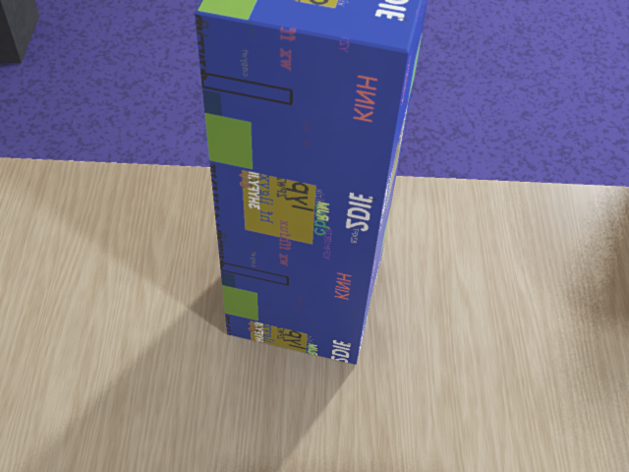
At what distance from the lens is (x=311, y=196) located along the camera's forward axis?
0.995 feet

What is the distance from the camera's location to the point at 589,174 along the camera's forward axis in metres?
1.458

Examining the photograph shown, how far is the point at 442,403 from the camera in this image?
1.271 ft

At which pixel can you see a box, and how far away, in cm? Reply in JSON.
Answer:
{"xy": [305, 158], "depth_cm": 28.7}

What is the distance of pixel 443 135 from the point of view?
1506 mm

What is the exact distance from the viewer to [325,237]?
321 mm

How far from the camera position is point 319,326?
0.377 m

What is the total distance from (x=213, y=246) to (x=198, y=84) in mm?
1181

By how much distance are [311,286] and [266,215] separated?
0.048m

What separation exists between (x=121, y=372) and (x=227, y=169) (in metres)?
0.143

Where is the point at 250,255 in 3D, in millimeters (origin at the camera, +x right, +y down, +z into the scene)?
(-28, 8, 344)

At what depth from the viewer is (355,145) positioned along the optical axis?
27.6 centimetres

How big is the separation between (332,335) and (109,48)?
4.538 ft

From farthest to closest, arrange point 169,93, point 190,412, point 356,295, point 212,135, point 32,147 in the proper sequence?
point 169,93, point 32,147, point 190,412, point 356,295, point 212,135

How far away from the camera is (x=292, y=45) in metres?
0.248

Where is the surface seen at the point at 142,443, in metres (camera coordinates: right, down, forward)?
(-0.080, 0.097, 0.369)

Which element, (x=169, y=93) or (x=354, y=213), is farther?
(x=169, y=93)

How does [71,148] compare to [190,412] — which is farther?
[71,148]
